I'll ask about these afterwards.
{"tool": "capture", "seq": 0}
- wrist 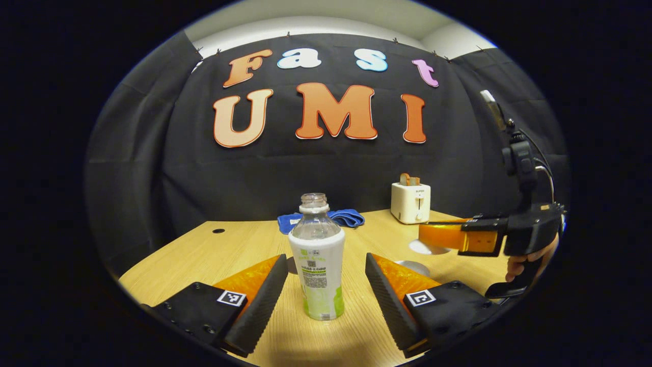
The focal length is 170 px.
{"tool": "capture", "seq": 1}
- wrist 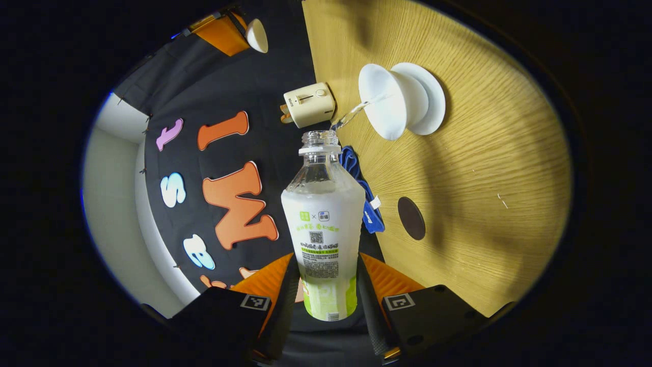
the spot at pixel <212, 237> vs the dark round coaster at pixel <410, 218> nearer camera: the dark round coaster at pixel <410, 218>
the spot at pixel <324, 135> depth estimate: 10.3 centimeters
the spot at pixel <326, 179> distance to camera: 9.9 centimeters
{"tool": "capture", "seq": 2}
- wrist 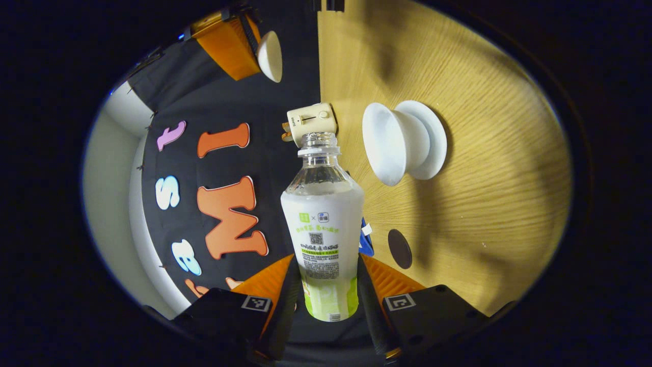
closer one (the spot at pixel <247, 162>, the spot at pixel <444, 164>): the spot at pixel <444, 164>
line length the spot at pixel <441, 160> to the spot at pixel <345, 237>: 10.4 centimeters
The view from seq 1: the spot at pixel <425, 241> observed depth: 24.4 centimeters
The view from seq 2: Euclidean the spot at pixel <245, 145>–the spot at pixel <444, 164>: 74.2 centimeters
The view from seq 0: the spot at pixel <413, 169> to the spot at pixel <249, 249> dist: 79.8 centimeters
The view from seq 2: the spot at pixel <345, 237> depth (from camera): 9.7 centimeters
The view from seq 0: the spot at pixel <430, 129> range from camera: 70.6 centimeters
